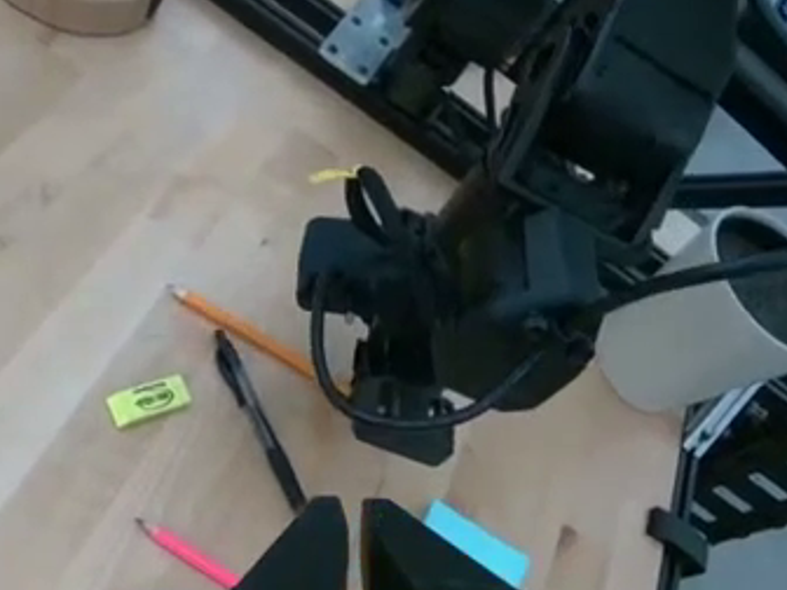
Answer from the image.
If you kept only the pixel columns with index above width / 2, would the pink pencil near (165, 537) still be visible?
No
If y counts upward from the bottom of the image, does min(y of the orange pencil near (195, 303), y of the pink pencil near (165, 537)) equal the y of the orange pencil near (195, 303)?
No
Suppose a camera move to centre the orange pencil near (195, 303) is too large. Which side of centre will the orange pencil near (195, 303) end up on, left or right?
Right
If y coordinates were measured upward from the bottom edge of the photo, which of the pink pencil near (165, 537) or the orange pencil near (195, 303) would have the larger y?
The orange pencil
